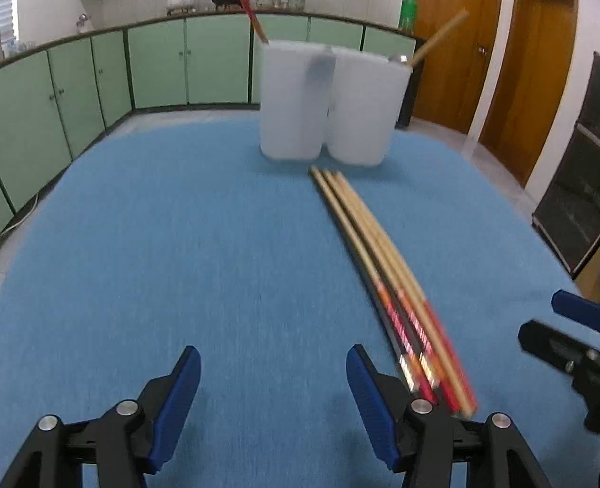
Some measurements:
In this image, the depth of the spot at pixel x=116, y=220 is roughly 20.2 centimetres.
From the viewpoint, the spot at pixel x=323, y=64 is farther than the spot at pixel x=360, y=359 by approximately 12.2 centimetres.
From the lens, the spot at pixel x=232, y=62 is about 169.6 centimetres away.
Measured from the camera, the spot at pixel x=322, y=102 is 25.8 centimetres away.
